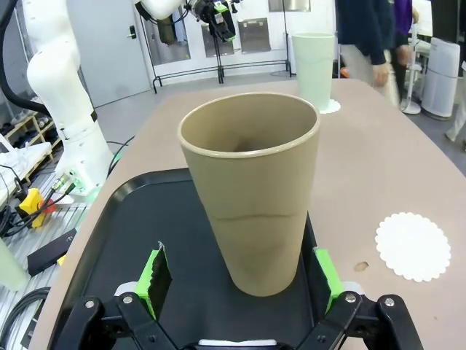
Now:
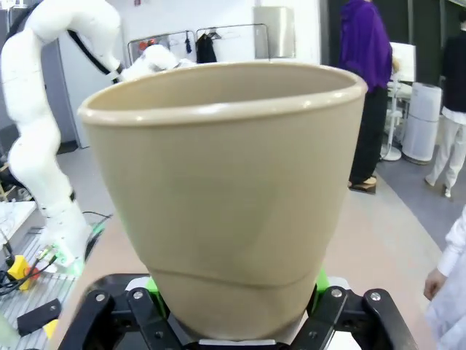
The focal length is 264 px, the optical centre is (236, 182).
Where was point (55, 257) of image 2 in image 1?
[73, 185]
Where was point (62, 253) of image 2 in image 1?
[81, 181]
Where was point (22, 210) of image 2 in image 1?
[36, 151]
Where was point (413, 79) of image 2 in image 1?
[431, 34]
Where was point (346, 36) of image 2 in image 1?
out of view
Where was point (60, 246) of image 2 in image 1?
[79, 172]
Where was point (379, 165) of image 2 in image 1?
hidden
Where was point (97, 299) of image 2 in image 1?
on the gripper
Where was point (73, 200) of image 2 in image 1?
[94, 120]
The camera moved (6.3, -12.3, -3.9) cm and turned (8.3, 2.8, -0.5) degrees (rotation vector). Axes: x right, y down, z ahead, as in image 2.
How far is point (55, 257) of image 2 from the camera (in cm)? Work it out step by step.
In image 1: (73, 185)
Lens distortion: too large to triangulate
Depth ≈ 60.9 cm
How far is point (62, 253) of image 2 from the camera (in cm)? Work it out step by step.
In image 1: (81, 181)
Lens distortion: too large to triangulate
Depth ≈ 61.3 cm
